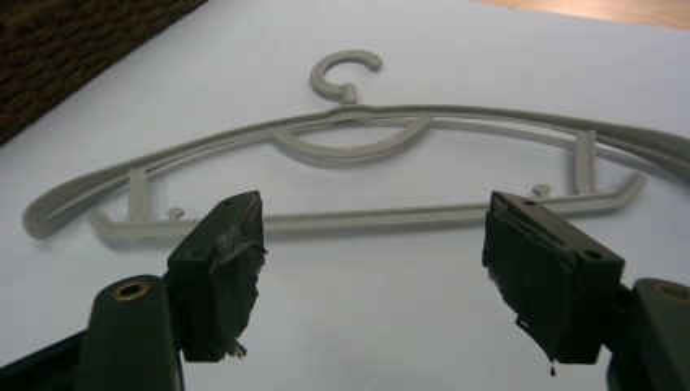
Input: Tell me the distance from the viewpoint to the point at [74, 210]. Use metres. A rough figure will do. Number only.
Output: 0.24
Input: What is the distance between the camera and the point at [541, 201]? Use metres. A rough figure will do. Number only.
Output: 0.21
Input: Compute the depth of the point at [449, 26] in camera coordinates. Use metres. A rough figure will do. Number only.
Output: 0.34
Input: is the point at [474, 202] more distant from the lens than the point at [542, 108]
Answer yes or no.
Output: no
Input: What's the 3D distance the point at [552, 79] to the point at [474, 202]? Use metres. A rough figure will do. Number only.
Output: 0.15
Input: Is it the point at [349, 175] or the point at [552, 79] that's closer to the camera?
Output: point at [349, 175]
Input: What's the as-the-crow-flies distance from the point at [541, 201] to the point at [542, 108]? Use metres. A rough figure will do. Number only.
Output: 0.09
